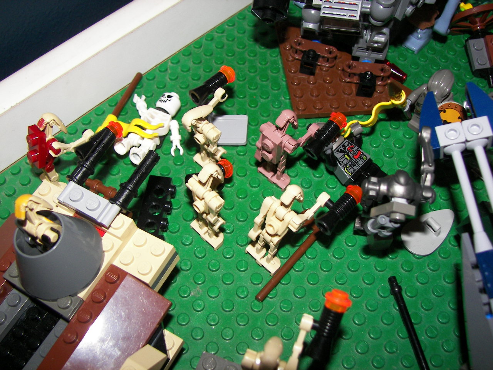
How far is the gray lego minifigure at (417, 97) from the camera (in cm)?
26.0
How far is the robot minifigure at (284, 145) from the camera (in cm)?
24.4
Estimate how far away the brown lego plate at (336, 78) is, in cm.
29.6
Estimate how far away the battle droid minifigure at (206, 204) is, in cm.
22.9
